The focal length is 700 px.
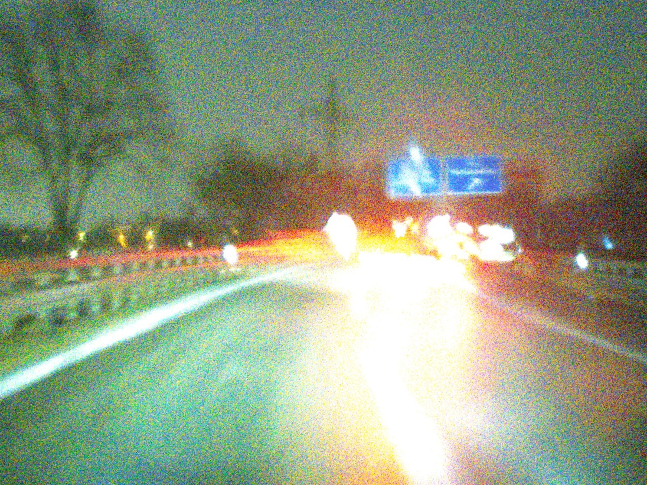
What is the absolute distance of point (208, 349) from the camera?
9737 mm

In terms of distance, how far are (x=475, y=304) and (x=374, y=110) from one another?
47.6 meters

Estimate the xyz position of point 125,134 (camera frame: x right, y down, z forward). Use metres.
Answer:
(-6.87, -3.59, 24.13)

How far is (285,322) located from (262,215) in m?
36.6

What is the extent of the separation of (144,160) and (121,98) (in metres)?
2.28

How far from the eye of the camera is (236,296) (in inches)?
736

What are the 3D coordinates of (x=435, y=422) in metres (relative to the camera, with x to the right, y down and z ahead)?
(0.98, 1.50, 6.16)

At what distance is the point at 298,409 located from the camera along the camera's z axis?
21.8 feet

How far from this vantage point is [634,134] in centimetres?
2828

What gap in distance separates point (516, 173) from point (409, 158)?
29.6 feet

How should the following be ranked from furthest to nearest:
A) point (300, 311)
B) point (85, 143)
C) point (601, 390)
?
1. point (85, 143)
2. point (300, 311)
3. point (601, 390)

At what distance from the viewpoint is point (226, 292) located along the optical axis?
67.3ft

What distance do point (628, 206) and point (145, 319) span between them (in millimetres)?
22312

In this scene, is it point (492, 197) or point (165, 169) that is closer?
point (165, 169)

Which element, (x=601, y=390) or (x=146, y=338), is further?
(x=146, y=338)

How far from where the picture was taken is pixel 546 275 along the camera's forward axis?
30142mm

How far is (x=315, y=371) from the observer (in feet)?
27.2

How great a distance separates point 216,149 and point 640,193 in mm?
22228

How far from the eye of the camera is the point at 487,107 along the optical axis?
59.1 meters

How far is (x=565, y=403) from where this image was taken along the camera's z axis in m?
6.94

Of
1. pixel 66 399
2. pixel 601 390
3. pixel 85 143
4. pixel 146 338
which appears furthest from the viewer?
pixel 85 143

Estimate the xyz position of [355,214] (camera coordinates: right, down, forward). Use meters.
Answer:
(2.85, -2.33, 62.09)

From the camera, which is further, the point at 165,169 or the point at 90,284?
the point at 165,169
